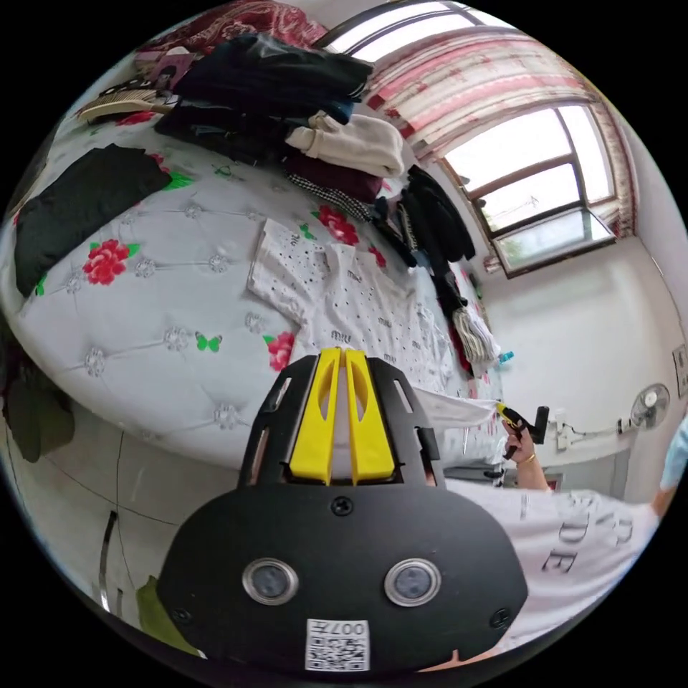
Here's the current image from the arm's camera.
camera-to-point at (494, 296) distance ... 202 centimetres
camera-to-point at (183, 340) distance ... 21 centimetres
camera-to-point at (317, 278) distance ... 40 centimetres
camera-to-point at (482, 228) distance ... 170 centimetres
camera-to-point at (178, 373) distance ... 20 centimetres
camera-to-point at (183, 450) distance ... 19 centimetres
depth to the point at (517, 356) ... 170 centimetres
